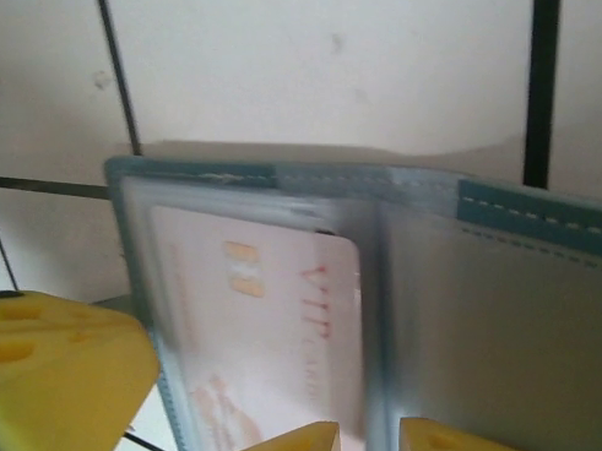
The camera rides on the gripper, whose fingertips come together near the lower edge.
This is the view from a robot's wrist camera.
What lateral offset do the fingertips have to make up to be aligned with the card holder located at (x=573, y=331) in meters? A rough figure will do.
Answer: 0.03 meters right
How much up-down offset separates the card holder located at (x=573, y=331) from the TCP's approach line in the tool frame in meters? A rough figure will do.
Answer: 0.03 meters up
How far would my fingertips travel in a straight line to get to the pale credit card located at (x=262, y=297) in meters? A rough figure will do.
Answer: 0.04 meters
